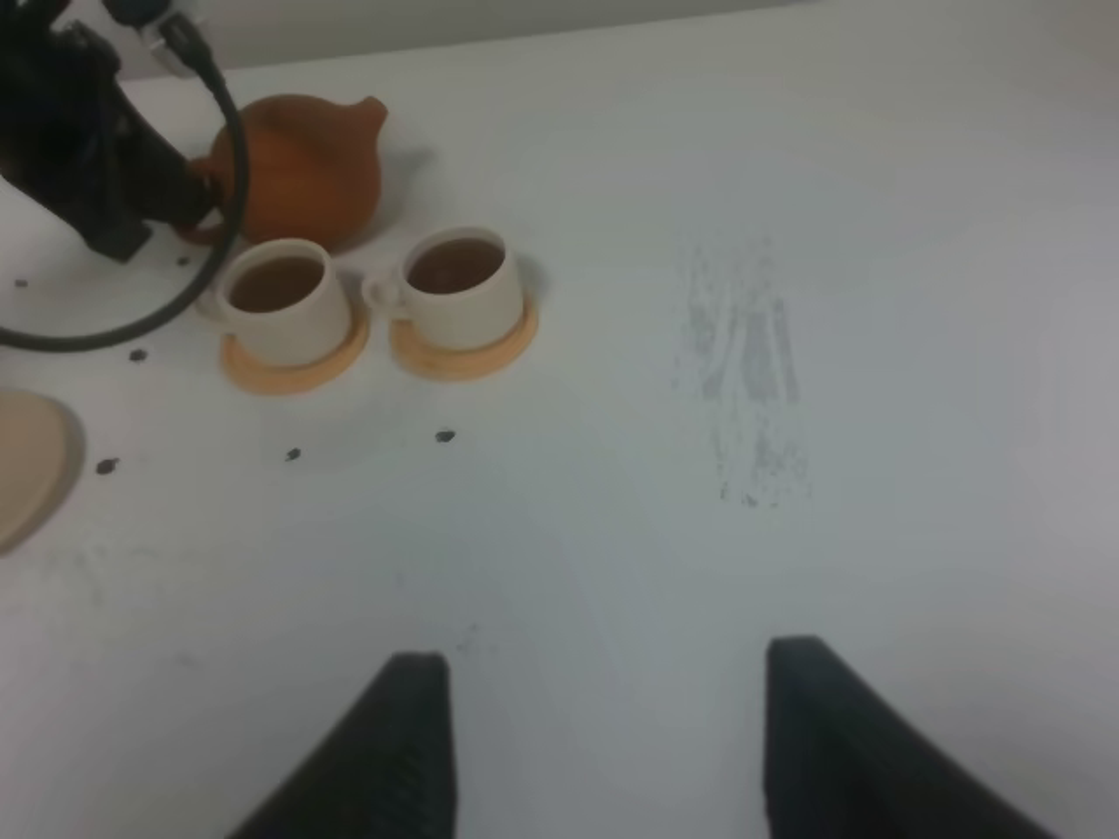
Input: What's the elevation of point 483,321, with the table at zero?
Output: 0.024m.
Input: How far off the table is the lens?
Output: 0.352m.
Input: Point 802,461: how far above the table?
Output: 0.000m.
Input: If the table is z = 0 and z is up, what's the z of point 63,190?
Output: 0.109m.
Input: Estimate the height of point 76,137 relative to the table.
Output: 0.127m.
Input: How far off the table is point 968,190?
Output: 0.000m.
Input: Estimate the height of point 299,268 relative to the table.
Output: 0.035m.
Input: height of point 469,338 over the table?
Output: 0.015m.
